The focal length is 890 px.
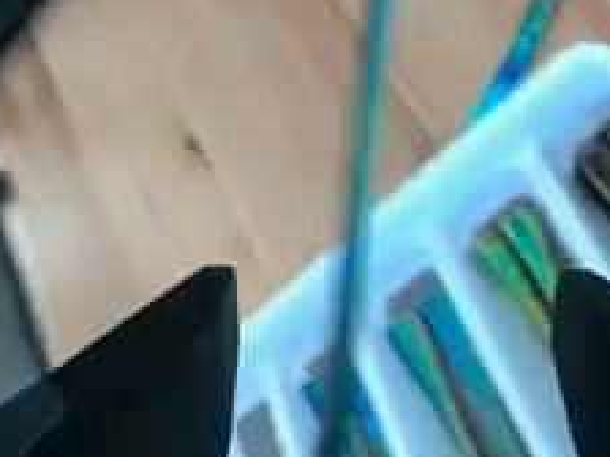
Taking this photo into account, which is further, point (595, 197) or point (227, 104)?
point (227, 104)

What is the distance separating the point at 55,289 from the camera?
0.617m

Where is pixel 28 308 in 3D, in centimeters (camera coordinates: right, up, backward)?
(-19.5, -5.6, -63.5)

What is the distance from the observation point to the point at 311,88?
499mm

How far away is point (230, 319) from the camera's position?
9.8 cm

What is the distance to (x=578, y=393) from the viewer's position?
3.92 inches

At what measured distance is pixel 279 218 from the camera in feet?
1.646

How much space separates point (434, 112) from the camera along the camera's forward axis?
447 millimetres

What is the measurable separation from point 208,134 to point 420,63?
152 millimetres

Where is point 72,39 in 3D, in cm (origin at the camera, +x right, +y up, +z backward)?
(-17.1, 14.0, -64.5)

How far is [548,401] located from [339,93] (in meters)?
0.199

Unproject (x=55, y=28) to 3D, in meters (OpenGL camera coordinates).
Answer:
(-0.187, 0.151, -0.659)

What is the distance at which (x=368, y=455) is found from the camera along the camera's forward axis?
1.433 ft

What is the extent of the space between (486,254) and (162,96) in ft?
0.858

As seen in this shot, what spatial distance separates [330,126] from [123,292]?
0.184 m

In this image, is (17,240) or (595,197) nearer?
(595,197)

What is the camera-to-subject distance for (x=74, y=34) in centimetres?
64.3

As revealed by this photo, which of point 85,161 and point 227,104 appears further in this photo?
point 85,161

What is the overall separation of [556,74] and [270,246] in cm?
20.3

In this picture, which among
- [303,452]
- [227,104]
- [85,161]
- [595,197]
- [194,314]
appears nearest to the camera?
[194,314]

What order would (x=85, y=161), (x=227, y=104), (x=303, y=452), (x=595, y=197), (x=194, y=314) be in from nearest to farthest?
(x=194, y=314) → (x=595, y=197) → (x=303, y=452) → (x=227, y=104) → (x=85, y=161)

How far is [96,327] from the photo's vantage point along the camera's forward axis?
586 millimetres

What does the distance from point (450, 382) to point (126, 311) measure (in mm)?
239
